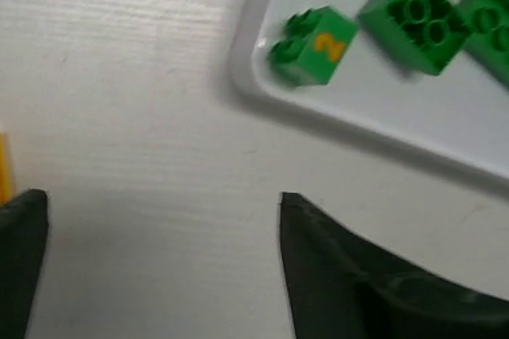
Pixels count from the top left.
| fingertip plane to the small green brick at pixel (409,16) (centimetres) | 13.4 |
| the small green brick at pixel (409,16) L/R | right |
